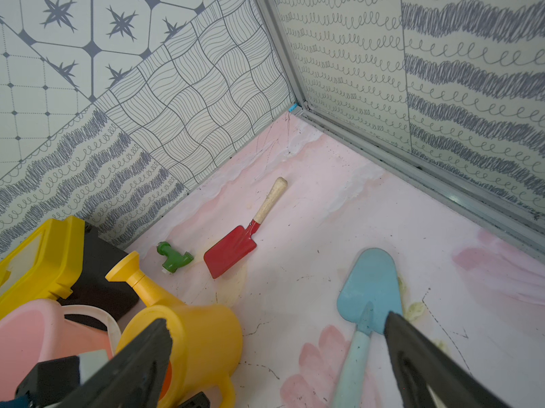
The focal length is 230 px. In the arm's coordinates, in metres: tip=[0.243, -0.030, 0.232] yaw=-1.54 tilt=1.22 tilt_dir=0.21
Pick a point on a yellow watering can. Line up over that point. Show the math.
Yellow watering can: at (203, 327)
Where the gripper would land: (367, 382)
Error right in the image ~ -0.156 m
Error up in the image ~ 0.044 m
Image right, in the arm's axes = (cos(yaw), sin(yaw)) = (cos(-1.54), sin(-1.54)) = (0.031, -1.000)
Image up, in the arm's axes = (-sin(yaw), cos(yaw)) = (1.000, 0.031)
Move = error right * image right + error up * image up = -0.156 * (0.031, -1.000) + 0.044 * (1.000, 0.031) = (0.039, 0.157) m
New position = tip + move = (0.243, -0.030) + (0.039, 0.157) = (0.282, 0.127) m
Distance to move = sqrt(0.039**2 + 0.157**2) = 0.162 m
Lined up before moving (within 0.02 m)? 0.162 >= 0.02, so no
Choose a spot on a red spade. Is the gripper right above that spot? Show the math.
Red spade: at (237, 244)
Where the gripper would land: (367, 382)
Error right in the image ~ -0.182 m
Error up in the image ~ 0.196 m
Image right, in the arm's axes = (cos(yaw), sin(yaw)) = (cos(-1.54), sin(-1.54)) = (0.031, -1.000)
Image up, in the arm's axes = (-sin(yaw), cos(yaw)) = (1.000, 0.031)
Move = error right * image right + error up * image up = -0.182 * (0.031, -1.000) + 0.196 * (1.000, 0.031) = (0.190, 0.188) m
New position = tip + move = (0.243, -0.030) + (0.190, 0.188) = (0.433, 0.158) m
Distance to move = sqrt(0.190**2 + 0.188**2) = 0.267 m
Lined up (within 0.02 m)? 0.267 >= 0.02, so no
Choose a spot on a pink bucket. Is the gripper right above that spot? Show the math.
Pink bucket: at (33, 336)
Where the gripper would land: (367, 382)
Error right in the image ~ -0.397 m
Error up in the image ~ 0.044 m
Image right, in the arm's axes = (cos(yaw), sin(yaw)) = (cos(-1.54), sin(-1.54)) = (0.031, -1.000)
Image up, in the arm's axes = (-sin(yaw), cos(yaw)) = (1.000, 0.031)
Move = error right * image right + error up * image up = -0.397 * (0.031, -1.000) + 0.044 * (1.000, 0.031) = (0.032, 0.398) m
New position = tip + move = (0.243, -0.030) + (0.032, 0.398) = (0.275, 0.368) m
Distance to move = sqrt(0.032**2 + 0.398**2) = 0.399 m
Lined up (within 0.02 m)? 0.399 >= 0.02, so no
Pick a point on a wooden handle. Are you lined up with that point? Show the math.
Wooden handle: at (278, 189)
Where the gripper would land: (367, 382)
Error right in the image ~ -0.082 m
Error up in the image ~ 0.261 m
Image right, in the arm's axes = (cos(yaw), sin(yaw)) = (cos(-1.54), sin(-1.54)) = (0.031, -1.000)
Image up, in the arm's axes = (-sin(yaw), cos(yaw)) = (1.000, 0.031)
Move = error right * image right + error up * image up = -0.082 * (0.031, -1.000) + 0.261 * (1.000, 0.031) = (0.258, 0.090) m
New position = tip + move = (0.243, -0.030) + (0.258, 0.090) = (0.501, 0.060) m
Distance to move = sqrt(0.258**2 + 0.090**2) = 0.273 m
Lined up (within 0.02 m)? 0.273 >= 0.02, so no
